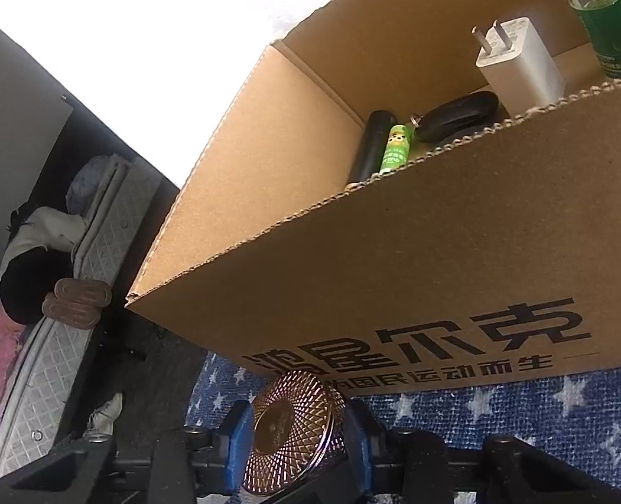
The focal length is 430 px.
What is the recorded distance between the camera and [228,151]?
0.232 metres

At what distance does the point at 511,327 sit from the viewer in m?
0.117

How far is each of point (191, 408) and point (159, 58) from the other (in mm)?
351

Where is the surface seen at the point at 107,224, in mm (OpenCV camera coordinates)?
(-934, -146, 1892)

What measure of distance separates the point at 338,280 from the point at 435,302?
2.7cm

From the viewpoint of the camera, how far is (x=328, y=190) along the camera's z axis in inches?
11.07

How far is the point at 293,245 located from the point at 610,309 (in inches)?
3.35

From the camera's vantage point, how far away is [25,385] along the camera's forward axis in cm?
140.4

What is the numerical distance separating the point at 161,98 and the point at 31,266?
5.007ft

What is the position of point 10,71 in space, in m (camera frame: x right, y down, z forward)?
(-1.595, -1.040, 1.850)

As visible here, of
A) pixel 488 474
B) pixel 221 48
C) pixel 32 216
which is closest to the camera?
pixel 488 474

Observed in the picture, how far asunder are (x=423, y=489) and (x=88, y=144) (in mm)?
2461

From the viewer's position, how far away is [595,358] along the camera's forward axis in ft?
0.394

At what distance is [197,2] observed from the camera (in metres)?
0.452

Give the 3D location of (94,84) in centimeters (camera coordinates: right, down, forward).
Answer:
(-18.7, -15.3, 33.7)

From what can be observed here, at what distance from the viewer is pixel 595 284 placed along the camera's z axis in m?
0.090

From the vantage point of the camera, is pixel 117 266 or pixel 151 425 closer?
pixel 151 425

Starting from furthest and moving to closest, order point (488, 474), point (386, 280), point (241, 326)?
1. point (241, 326)
2. point (386, 280)
3. point (488, 474)

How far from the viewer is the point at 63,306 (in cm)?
152.9

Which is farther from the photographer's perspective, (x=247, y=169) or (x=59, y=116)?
(x=59, y=116)

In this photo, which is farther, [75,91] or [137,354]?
[137,354]

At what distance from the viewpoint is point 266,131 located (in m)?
0.257
